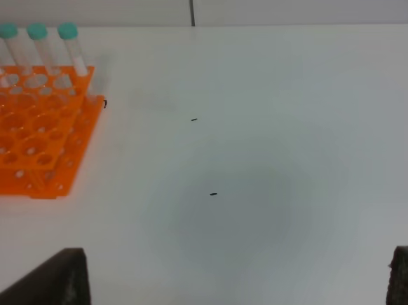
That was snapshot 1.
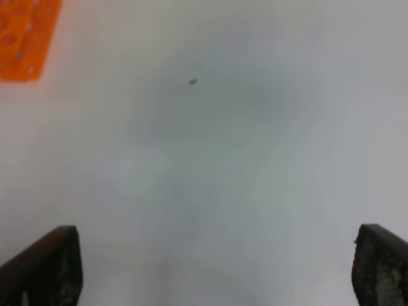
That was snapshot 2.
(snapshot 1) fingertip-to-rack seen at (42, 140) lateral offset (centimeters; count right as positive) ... -19.5
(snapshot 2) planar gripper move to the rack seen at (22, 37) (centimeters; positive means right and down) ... [-17.2, -3.7]
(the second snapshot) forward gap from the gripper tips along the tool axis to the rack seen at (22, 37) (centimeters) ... 27.9
